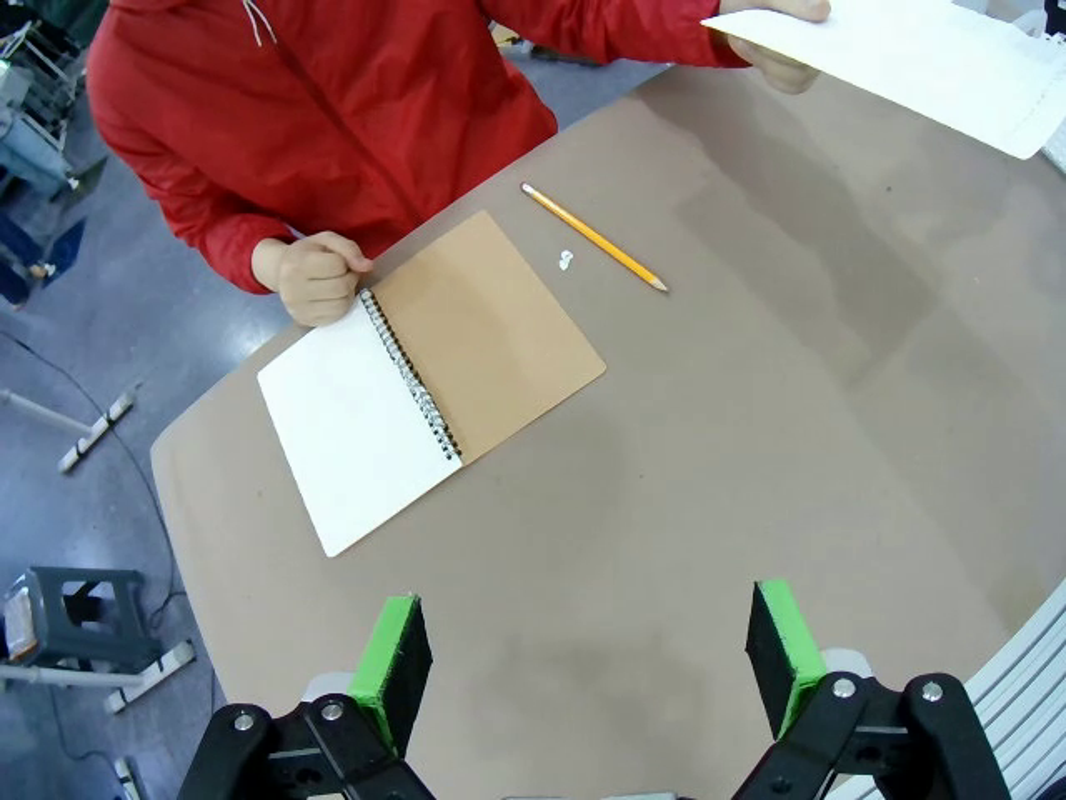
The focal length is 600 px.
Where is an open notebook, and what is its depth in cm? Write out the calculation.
Location: (423, 375)
Edges: (290, 466), (546, 288)
Size in pixels = √((546 - 290)² + (466 - 288)²) = 312 px
Actual size ≈ 27.9 cm
Depth = focal length × actual size / size in pixels = 600 × 27.9 / 312 = 53.7 cm
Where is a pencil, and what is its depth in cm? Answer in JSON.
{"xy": [595, 240], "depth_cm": 50.1}
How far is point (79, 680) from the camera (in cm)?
115.6
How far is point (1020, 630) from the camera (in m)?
0.311
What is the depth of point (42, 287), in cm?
235.9
